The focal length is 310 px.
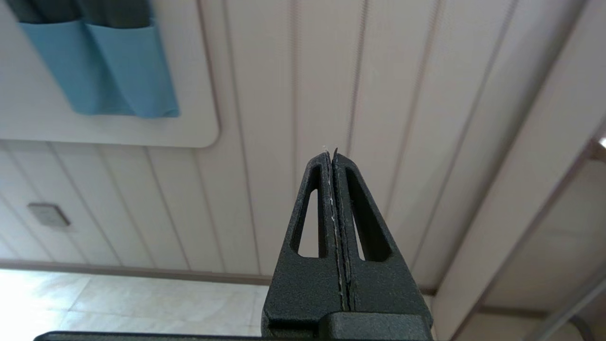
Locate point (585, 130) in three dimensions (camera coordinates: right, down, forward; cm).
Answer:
(44.6, -7.5, 47.8)

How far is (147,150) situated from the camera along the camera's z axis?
74.3cm

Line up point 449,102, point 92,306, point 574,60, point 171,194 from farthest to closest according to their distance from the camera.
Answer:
point 92,306
point 171,194
point 449,102
point 574,60

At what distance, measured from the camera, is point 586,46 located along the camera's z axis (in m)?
0.49

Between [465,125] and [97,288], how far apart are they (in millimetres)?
1271

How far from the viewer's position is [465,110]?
2.140 ft

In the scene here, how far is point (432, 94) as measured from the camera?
2.076 ft

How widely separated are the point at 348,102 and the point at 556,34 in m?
0.39

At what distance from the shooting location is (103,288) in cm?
108.6

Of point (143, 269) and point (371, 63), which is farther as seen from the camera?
point (143, 269)

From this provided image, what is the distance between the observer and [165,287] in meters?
1.07

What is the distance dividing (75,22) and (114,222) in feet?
2.00

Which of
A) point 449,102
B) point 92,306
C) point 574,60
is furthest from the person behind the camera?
point 92,306

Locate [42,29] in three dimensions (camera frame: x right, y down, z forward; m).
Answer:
(-0.438, -0.252, 0.513)

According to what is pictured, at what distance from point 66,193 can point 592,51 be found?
47.59 inches

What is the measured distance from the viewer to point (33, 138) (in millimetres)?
711

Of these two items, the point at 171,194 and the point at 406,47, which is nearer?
the point at 406,47

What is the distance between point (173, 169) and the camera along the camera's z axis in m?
0.78

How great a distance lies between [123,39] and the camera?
1.698 ft

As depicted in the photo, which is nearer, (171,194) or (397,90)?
(397,90)

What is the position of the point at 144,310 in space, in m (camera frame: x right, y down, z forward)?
(-0.527, 0.442, 1.017)

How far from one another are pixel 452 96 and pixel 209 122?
52.0 cm

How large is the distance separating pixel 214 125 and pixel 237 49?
0.566 feet
